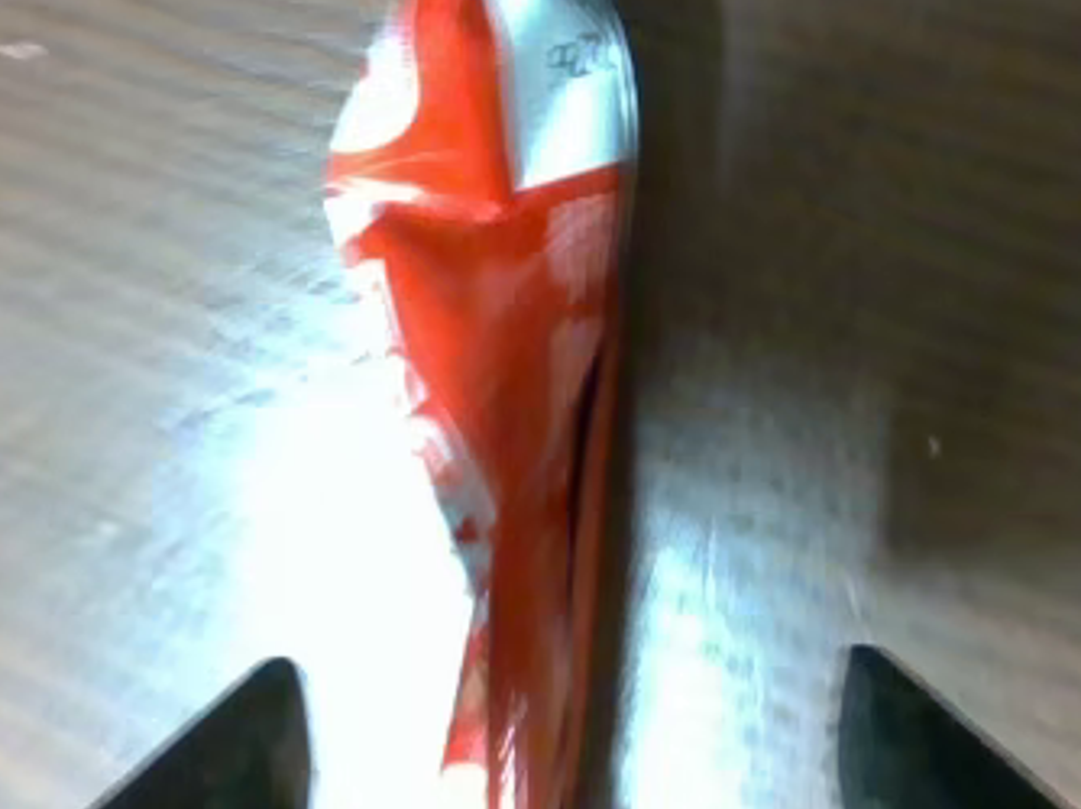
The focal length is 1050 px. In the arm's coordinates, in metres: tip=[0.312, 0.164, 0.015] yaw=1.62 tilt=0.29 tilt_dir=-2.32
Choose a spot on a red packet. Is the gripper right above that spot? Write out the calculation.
Red packet: at (483, 144)
Going straight down, the gripper lands at: (601, 626)
Error right in the picture ≈ -0.005 m
Error up in the picture ≈ 0.053 m
Picture right, in the arm's axes = (cos(yaw), sin(yaw)) = (cos(1.62), sin(1.62)) = (-0.049, 0.999)
Picture up, in the arm's axes = (-sin(yaw), cos(yaw)) = (-0.999, -0.049)
Move = error right × picture right + error up × picture up = -0.005 × (-0.049, 0.999) + 0.053 × (-0.999, -0.049) = (-0.053, -0.008) m
Goal = tip + move = (0.312, 0.164) + (-0.053, -0.008) = (0.259, 0.156) m
Length of the move = √((-0.053)² + (-0.008)²) = 0.054 m
Lined up (within 0.02 m)? 0.054 ≥ 0.02, so no
